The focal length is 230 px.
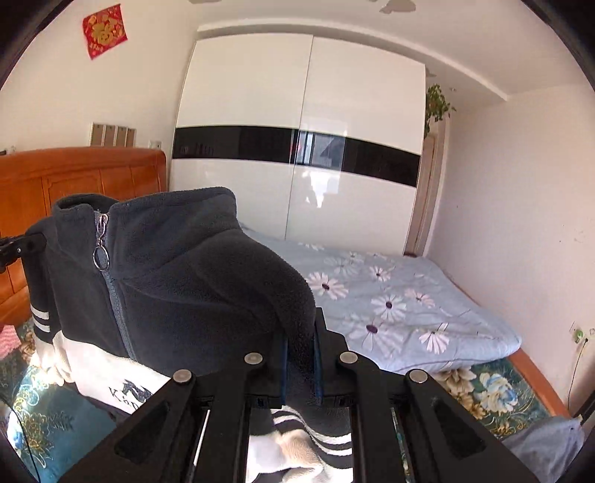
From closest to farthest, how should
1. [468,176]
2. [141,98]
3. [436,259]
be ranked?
[141,98]
[468,176]
[436,259]

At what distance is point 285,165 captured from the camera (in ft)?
5.529

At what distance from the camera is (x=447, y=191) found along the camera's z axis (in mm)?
2754

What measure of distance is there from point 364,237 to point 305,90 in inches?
52.12

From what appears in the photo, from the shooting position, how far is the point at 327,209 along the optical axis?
1.799m

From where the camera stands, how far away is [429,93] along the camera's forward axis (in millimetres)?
1426

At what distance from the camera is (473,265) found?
2116mm

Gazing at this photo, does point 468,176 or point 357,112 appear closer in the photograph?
point 357,112

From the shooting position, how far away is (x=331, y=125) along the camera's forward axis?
156.1 centimetres

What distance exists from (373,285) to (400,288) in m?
0.145

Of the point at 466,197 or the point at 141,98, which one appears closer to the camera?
the point at 141,98

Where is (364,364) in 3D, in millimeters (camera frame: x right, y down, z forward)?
(24, 38, 71)

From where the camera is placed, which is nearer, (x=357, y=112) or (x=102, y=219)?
(x=102, y=219)

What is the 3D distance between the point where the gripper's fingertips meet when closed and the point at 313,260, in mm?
1157

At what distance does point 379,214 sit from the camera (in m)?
1.799

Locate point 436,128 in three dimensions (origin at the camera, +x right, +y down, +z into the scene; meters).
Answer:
(2.215, -2.047, 2.732)

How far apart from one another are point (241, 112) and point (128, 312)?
1871 mm

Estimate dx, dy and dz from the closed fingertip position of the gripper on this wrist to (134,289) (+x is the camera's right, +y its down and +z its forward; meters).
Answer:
(-0.117, -0.013, 0.002)

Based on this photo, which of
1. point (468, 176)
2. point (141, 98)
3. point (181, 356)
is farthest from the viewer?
point (468, 176)

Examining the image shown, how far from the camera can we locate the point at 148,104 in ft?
3.769

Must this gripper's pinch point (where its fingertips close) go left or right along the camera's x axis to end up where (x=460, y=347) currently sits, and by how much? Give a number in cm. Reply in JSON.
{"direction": "right", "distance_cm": 54.3}

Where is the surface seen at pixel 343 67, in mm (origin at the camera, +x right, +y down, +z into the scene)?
(380, -1546, 1365)

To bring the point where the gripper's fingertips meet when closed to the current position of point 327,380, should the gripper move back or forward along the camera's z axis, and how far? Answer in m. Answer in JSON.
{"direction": "back", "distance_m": 0.060}

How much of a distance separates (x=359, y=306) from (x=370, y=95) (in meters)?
1.649

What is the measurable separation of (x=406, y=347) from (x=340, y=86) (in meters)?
1.841

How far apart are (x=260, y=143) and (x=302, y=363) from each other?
71.44 inches

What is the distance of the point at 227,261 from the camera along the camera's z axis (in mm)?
125
